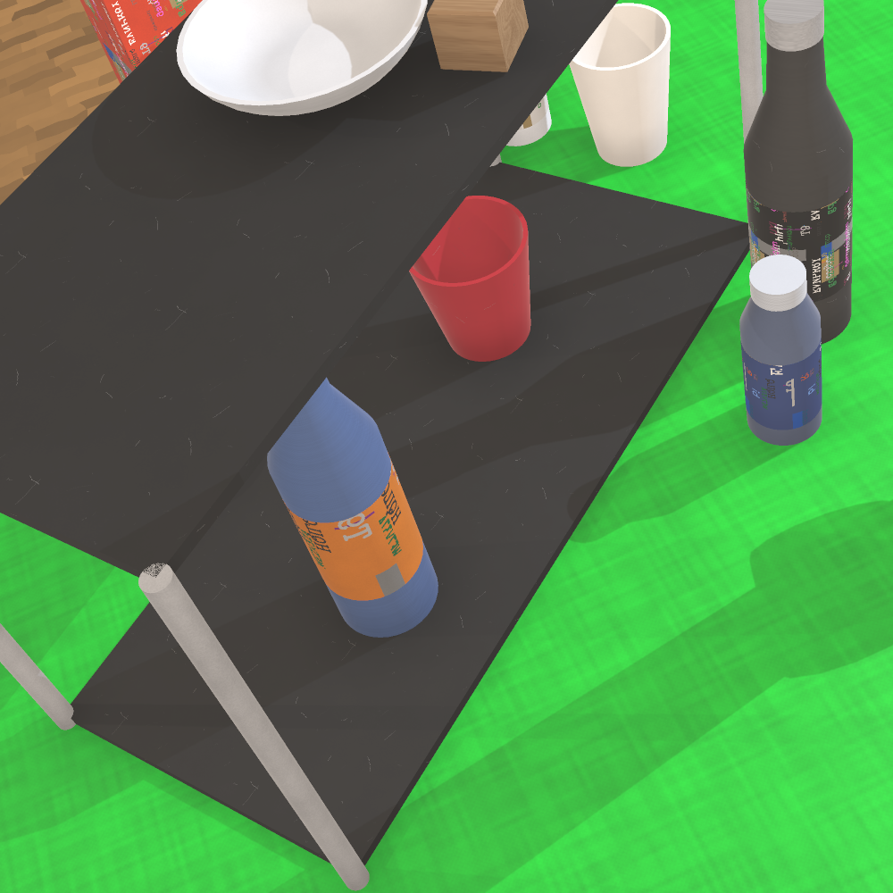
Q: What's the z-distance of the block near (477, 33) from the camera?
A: 65.0 centimeters.
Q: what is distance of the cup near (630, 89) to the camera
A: 97.1 centimeters.
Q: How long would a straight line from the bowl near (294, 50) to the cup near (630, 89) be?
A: 33.6 centimeters.
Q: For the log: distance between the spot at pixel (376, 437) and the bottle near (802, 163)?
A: 28.1 centimeters.
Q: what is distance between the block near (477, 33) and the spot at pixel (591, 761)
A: 37.3 centimeters.
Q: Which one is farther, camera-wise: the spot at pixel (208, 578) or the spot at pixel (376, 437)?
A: The spot at pixel (208, 578).
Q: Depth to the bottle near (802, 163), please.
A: 78.7 centimeters.
